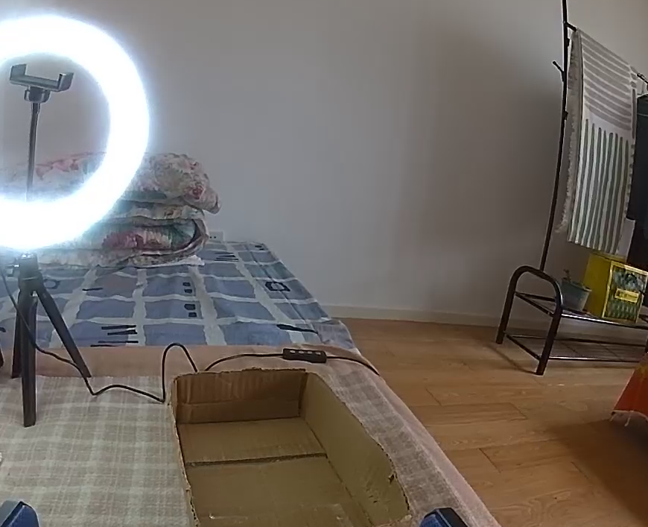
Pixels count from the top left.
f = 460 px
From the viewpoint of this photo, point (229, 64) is 162.1 centimeters away.
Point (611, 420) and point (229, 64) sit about 191.1 centimeters from each other.
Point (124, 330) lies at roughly 76.3 centimeters from the camera.
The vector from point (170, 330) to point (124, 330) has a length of 8.7 centimeters.
